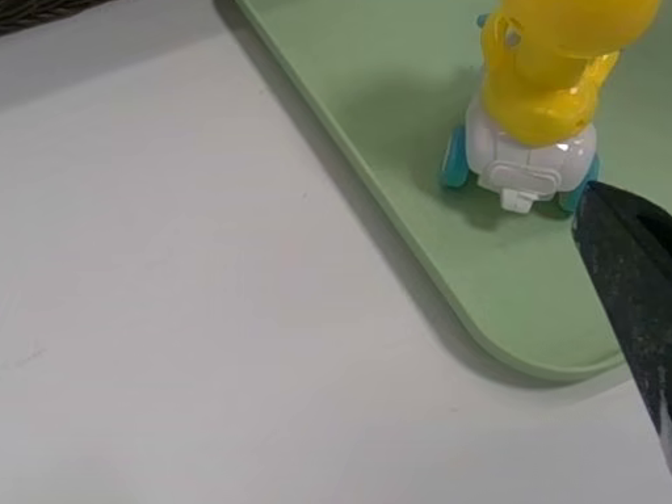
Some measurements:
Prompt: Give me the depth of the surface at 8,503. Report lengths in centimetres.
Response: 26.7 cm

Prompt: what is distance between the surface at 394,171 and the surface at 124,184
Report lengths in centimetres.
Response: 11.3 cm

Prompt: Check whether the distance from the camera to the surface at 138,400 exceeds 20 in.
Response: No

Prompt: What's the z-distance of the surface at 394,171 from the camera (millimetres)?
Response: 359 mm

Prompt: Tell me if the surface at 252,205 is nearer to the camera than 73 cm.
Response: Yes

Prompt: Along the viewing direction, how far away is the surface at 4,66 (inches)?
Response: 14.9 in

